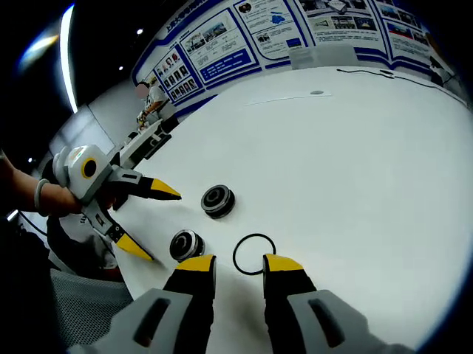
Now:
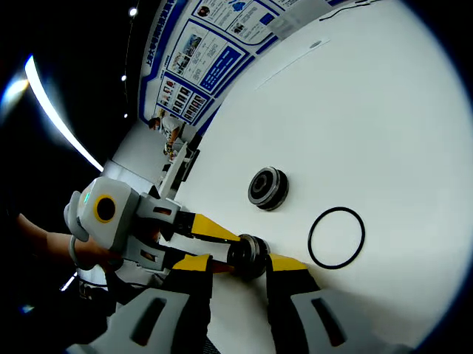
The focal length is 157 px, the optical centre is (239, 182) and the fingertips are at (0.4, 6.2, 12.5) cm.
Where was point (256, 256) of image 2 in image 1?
[194, 249]
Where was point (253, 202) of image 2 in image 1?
[203, 208]
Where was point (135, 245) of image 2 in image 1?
[94, 206]
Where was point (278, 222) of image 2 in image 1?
[217, 229]
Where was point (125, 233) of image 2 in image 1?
[94, 192]
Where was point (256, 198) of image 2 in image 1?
[206, 206]
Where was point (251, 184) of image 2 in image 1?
[206, 193]
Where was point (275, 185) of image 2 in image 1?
[224, 202]
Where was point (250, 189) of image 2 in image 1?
[204, 197]
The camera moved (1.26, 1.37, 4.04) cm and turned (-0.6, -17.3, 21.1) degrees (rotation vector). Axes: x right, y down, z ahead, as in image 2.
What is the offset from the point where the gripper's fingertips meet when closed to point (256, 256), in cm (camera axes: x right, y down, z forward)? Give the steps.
Same point in image 1: (194, 249)
Lens distortion: too large to triangulate
Depth by eye ~ 11.6 cm
Right of the camera ~ 1.4 cm
Down from the camera ~ 6.0 cm
Offset = (right, down, depth) - fingertips = (1.4, 6.0, 11.6) - (0.4, 6.2, 12.5) = (1.0, -0.2, -0.9) cm
Between the fingers? yes
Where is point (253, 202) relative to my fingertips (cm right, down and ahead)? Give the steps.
Same point in image 1: (203, 208)
Lens distortion: small
With the camera's turn undone = (203, 208) rotated by (0.6, 17.3, -21.1) degrees = (261, 208)
Disparity in x = 261 - 253 = 8 px, too small to triangulate
Depth by eye ~ 15.2 cm
Right of the camera = (x - centre x) * depth / focal length = (253 - 239) * 15.2 / 157 = 1.4 cm
Down from the camera = (y - centre y) * depth / focal length = (202 - 182) * 15.2 / 157 = 1.9 cm
Offset = (right, down, depth) - fingertips = (1.4, 1.9, 15.2) - (0.4, 6.2, 12.5) = (1.0, -4.3, 2.7) cm
Between the fingers? no
